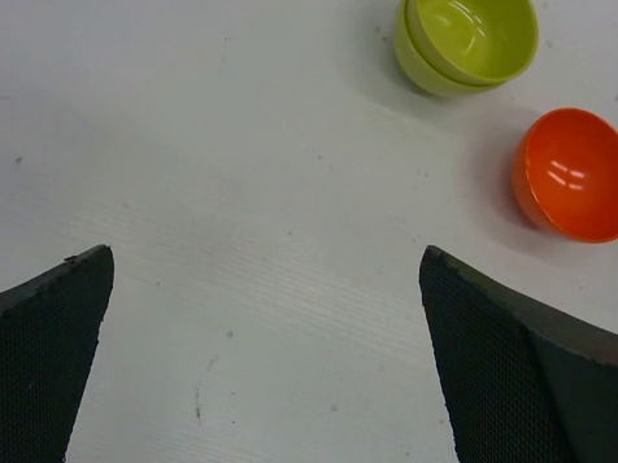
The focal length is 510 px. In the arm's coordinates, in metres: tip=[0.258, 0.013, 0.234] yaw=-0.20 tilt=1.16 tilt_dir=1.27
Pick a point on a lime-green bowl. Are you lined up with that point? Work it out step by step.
Lime-green bowl: at (469, 12)
Where the gripper would land if lowered straight down: (198, 326)
Gap right in the picture ≈ 0.213 m
Gap up in the picture ≈ 0.264 m
Picture right, in the arm's axes = (cos(yaw), sin(yaw)) = (cos(-0.20), sin(-0.20)) = (0.980, -0.199)
Picture up, in the arm's axes = (-sin(yaw), cos(yaw)) = (0.199, 0.980)
Move = gap right × picture right + gap up × picture up = 0.213 × (0.980, -0.199) + 0.264 × (0.199, 0.980) = (0.261, 0.216) m
Target = tip + move = (0.258, 0.013) + (0.261, 0.216) = (0.519, 0.229) m
Length of the move = √(0.261² + 0.216²) = 0.339 m
Lined up (within 0.02 m)? 0.339 ≥ 0.02, so no
